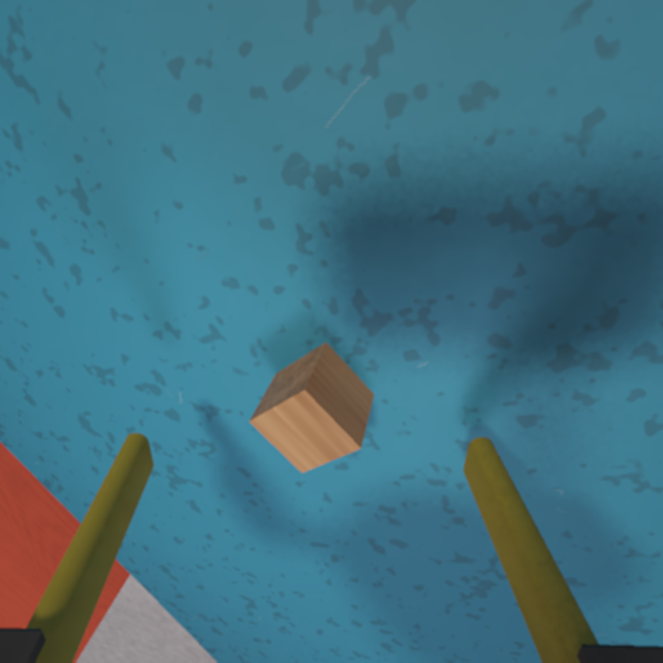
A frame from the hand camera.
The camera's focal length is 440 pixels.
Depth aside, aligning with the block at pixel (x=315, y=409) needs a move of 0.2 centimetres right and 1.6 centimetres up.
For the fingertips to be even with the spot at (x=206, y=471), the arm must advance 4.6 centimetres.
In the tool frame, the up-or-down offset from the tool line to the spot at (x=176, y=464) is 5.6 centimetres down.
